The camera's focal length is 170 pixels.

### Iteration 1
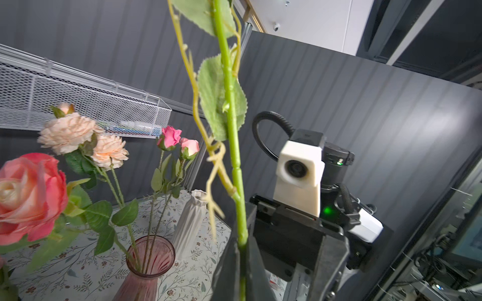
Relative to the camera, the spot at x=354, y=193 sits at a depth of 69.9 cm.
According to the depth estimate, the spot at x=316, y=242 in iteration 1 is 16.2 cm from the camera.

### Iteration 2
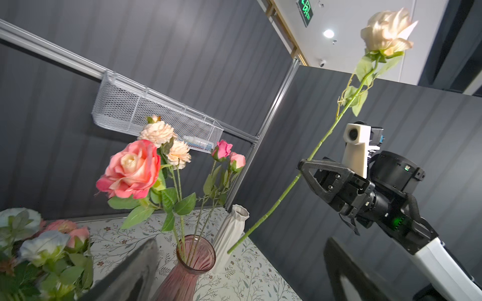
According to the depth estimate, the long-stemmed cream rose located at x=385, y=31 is 25.3 cm from the camera.
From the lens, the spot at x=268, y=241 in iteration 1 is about 19.0 cm away.

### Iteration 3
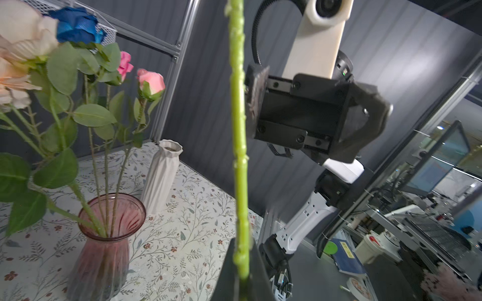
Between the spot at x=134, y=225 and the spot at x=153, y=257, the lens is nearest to the spot at x=134, y=225.
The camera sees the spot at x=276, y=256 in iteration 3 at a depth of 50.4 cm.
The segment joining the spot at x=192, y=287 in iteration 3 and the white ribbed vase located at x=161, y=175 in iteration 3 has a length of 30.6 cm.
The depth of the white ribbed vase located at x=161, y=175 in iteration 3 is 51.4 cm.
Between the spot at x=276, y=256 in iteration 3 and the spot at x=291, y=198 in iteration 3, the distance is 36.6 cm.
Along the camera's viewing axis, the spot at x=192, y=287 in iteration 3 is 45.9 cm out.
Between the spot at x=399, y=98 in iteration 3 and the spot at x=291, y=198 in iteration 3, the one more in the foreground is the spot at x=399, y=98 in iteration 3.
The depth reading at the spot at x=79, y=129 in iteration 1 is 25.9 cm.
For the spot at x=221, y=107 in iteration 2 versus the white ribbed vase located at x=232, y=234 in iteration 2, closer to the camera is the white ribbed vase located at x=232, y=234 in iteration 2.
